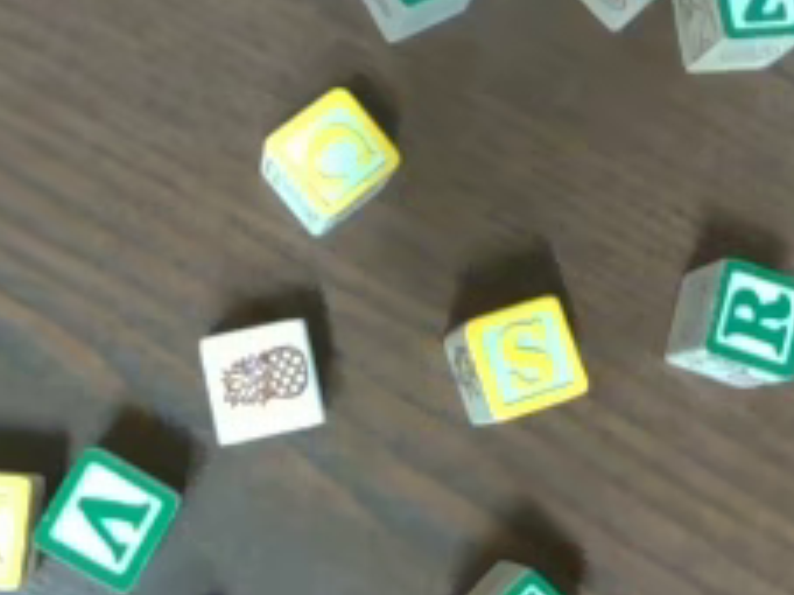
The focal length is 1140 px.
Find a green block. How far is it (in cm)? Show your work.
Location: (103, 533)
Opposite edges: (81, 569), (135, 467)
Apparent size = sqrt((135 - 81)^2 + (569 - 467)^2) = 115 px
True size: about 3.1 cm
Depth = focal length * true size / apparent size = 1140 * 3.1 / 115 = 30.7 cm
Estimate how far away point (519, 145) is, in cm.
37.0
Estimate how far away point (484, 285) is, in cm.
36.1
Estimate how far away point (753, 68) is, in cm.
38.2
